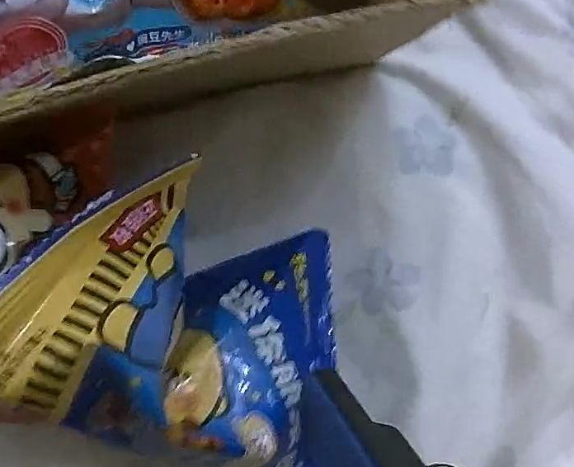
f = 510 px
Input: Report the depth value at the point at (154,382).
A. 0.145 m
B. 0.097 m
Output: B
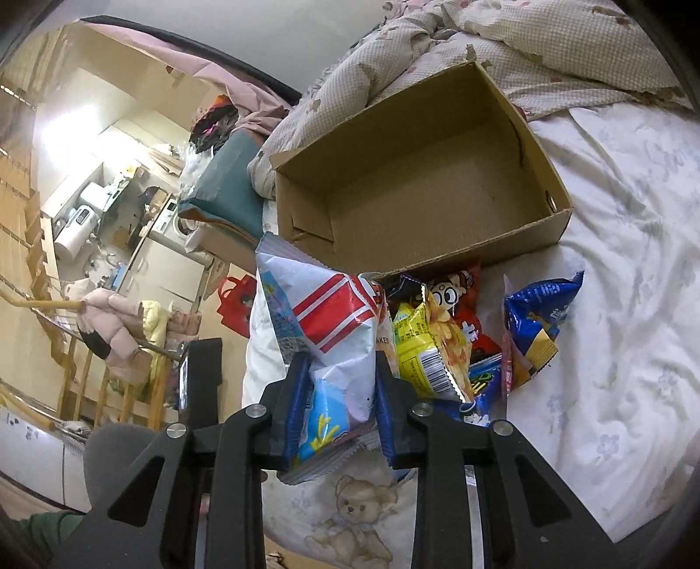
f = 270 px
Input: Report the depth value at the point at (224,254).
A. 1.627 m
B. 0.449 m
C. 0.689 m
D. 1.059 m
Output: D
